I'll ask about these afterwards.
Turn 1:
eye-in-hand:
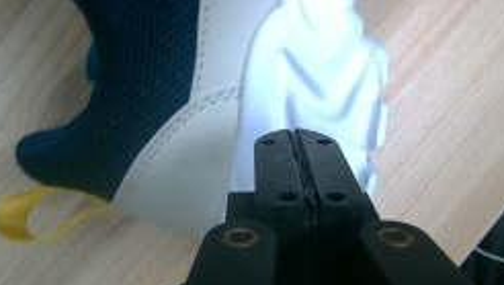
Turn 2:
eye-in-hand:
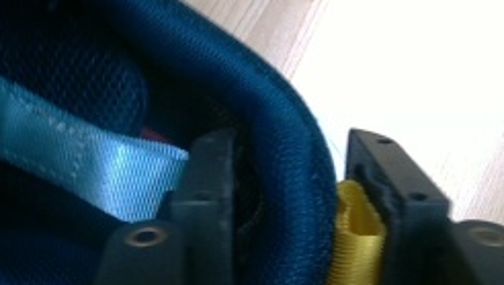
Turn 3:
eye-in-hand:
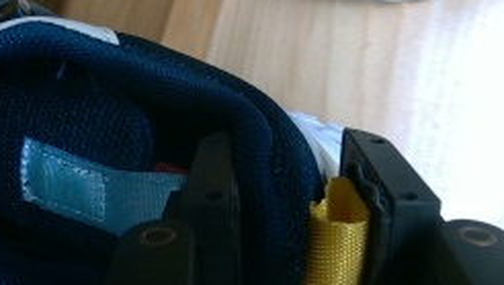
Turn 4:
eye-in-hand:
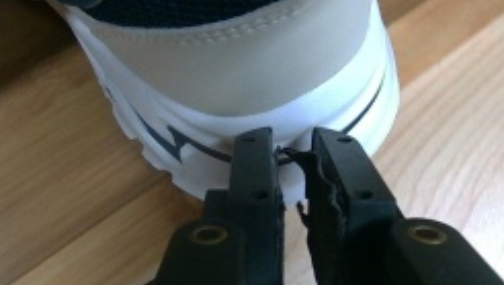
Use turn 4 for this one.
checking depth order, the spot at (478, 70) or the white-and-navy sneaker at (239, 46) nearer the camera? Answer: the white-and-navy sneaker at (239, 46)
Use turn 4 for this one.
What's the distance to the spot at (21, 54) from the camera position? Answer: 15.4 centimeters
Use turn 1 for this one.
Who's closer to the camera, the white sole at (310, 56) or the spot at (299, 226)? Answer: the spot at (299, 226)
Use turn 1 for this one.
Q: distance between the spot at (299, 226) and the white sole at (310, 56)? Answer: 4.5 centimeters
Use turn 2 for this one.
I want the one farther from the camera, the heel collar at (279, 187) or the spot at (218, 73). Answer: the spot at (218, 73)
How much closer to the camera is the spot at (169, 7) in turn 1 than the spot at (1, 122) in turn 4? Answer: 2.9 centimeters
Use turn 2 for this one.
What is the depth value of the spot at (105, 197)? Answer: 11.5 centimeters
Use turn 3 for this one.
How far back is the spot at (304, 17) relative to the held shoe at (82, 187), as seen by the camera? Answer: 10.2 centimeters
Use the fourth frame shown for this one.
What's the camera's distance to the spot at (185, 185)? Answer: 14.1 centimeters
